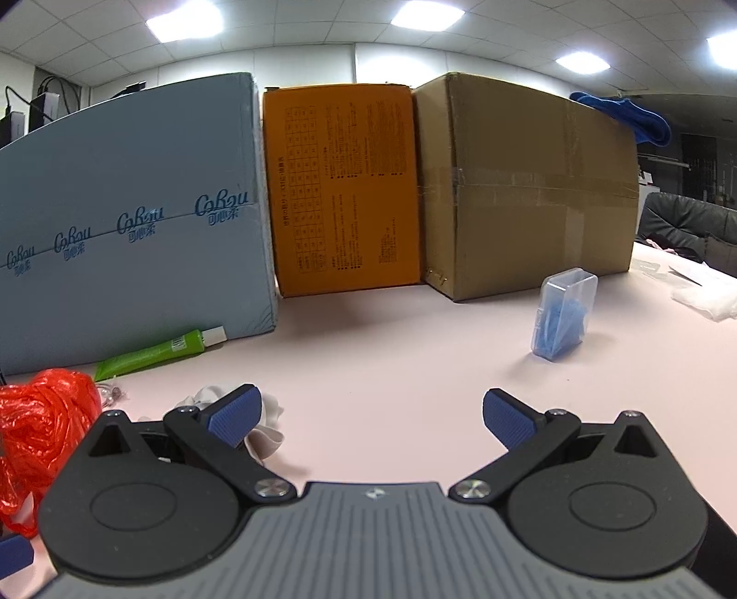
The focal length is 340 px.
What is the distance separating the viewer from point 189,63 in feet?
9.077

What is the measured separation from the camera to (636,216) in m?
0.463

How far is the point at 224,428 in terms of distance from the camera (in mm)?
99

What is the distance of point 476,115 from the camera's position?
332 mm

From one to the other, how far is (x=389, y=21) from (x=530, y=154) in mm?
3533

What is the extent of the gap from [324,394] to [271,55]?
4183mm

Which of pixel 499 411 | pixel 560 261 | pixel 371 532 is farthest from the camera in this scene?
pixel 560 261

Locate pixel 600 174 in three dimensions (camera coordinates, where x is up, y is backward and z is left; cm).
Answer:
(20.1, -40.9, -34.9)

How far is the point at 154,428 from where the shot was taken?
0.253 feet

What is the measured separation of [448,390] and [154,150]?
33.5cm

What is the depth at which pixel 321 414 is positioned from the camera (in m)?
0.225

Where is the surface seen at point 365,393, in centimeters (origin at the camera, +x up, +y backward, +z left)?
(-6.4, -24.6, 0.5)

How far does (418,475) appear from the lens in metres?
0.171

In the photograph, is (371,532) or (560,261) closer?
(371,532)

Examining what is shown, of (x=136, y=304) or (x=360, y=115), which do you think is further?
(x=360, y=115)

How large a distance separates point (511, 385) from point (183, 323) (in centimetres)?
31.0

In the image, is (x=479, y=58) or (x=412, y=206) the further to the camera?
(x=479, y=58)

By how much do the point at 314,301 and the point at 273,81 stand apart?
382.7 cm

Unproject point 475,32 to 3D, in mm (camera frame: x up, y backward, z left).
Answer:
(3020, -2750, -1133)

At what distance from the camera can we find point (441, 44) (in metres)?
3.187

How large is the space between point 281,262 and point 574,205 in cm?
41.7

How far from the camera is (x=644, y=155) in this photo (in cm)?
388.2

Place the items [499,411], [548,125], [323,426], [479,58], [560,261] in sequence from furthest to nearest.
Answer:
[479,58], [560,261], [548,125], [323,426], [499,411]
